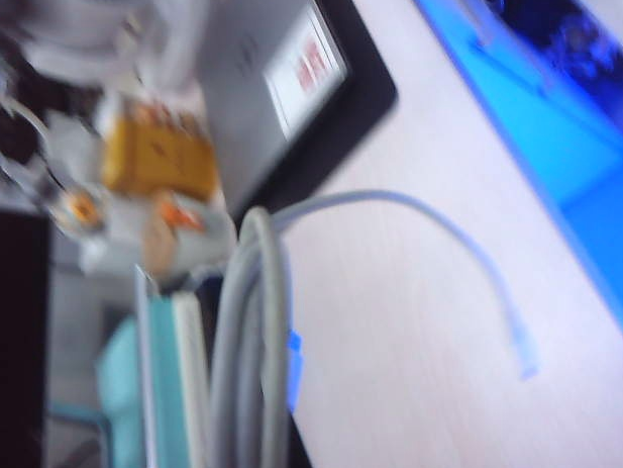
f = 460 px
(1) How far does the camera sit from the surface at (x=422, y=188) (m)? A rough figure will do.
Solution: 0.34 m.
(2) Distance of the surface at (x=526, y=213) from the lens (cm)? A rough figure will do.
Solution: Maybe 28 cm.
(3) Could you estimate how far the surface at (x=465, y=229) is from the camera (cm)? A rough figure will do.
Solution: It's roughly 31 cm from the lens.
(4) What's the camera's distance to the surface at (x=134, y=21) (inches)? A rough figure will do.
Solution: 28 in.
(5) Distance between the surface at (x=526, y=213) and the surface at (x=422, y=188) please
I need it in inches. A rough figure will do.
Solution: Just about 3 in.
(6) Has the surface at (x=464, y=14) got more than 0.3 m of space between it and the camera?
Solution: Yes
